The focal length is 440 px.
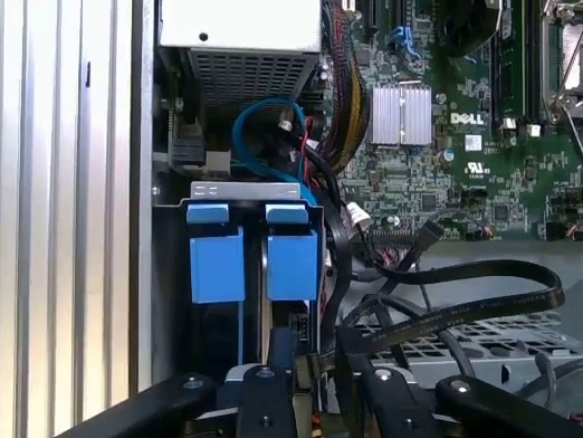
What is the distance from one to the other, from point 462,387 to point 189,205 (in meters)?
0.114

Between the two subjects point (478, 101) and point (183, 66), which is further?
point (478, 101)

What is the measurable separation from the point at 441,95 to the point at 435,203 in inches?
3.15

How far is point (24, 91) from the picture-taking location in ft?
1.011

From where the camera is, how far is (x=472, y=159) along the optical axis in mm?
333

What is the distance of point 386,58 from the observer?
12.66 inches

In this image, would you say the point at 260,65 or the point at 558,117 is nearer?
the point at 260,65

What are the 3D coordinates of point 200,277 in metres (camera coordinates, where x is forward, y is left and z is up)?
(0.174, 0.036, -0.023)

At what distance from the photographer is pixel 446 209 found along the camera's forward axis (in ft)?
1.083

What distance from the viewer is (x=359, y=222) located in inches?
9.42

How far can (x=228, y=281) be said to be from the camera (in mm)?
175

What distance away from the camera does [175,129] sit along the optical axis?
19.0cm

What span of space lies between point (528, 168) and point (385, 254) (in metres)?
0.132

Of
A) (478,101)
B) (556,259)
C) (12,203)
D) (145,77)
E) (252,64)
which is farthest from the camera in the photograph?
(556,259)

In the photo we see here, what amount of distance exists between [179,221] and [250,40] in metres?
0.078

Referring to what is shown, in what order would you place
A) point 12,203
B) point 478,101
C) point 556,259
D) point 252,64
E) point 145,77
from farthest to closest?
point 556,259
point 478,101
point 12,203
point 252,64
point 145,77

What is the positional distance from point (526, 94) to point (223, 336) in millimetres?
272

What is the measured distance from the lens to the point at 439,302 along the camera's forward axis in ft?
1.089

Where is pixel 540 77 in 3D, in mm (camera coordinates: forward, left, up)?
(334, -188, 107)

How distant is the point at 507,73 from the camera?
0.318m

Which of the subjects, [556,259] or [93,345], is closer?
[93,345]

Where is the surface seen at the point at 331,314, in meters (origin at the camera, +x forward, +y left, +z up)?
(0.226, -0.020, -0.048)

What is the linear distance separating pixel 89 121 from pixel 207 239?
0.198 metres
